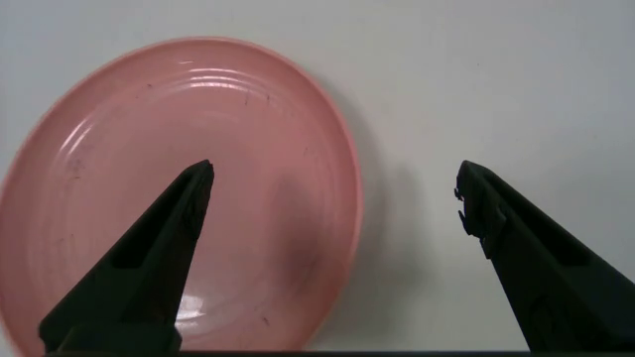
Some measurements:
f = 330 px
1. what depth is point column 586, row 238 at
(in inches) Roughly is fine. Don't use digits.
five inches
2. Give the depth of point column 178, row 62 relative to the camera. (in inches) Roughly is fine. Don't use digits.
seven inches
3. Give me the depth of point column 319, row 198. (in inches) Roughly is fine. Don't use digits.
six inches
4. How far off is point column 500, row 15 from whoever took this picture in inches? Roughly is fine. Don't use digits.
seven inches
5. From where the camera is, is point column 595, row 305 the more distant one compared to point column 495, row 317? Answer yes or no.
no
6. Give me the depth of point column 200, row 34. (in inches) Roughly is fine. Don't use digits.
eight inches
